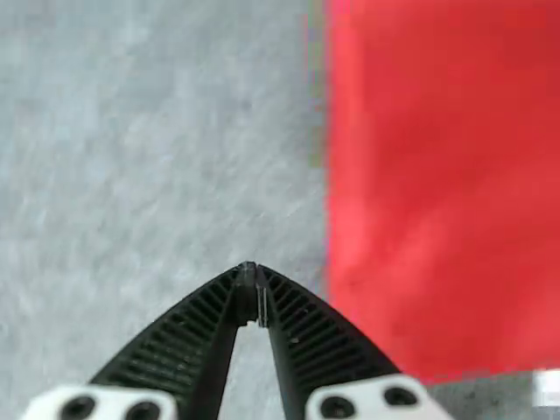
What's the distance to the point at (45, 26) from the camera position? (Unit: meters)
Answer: About 0.138 meters
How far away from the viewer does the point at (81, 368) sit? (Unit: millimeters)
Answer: About 207 millimeters
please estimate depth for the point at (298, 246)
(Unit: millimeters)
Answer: About 174 millimeters
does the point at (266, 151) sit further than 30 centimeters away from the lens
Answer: No
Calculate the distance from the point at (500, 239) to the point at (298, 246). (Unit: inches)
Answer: About 3.4 inches
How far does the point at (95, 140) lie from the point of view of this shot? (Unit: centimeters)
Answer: About 15.6 centimeters
